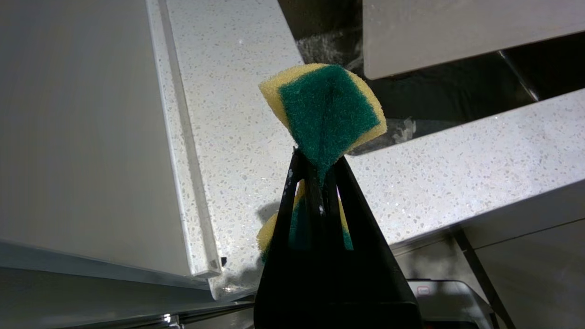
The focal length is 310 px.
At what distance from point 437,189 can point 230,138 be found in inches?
8.09

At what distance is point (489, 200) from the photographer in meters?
0.28

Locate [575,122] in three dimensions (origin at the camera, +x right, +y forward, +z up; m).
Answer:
(0.298, 0.321, 0.044)

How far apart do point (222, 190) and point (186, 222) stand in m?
0.05

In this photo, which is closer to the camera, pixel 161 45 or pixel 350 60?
pixel 161 45

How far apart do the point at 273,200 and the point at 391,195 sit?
10.9 cm

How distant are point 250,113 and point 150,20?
0.15 meters

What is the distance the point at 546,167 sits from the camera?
0.29m

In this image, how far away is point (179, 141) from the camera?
268 mm

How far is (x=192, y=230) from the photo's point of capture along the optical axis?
24.8cm

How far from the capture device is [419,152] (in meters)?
0.30

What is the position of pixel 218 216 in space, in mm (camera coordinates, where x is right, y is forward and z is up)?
(-67, 274, -46)

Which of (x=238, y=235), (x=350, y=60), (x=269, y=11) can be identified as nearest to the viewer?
(x=238, y=235)

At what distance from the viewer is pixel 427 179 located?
28.8 centimetres

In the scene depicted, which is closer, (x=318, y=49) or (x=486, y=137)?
(x=486, y=137)

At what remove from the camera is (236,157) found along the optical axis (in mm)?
301

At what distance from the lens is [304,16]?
2.115 feet
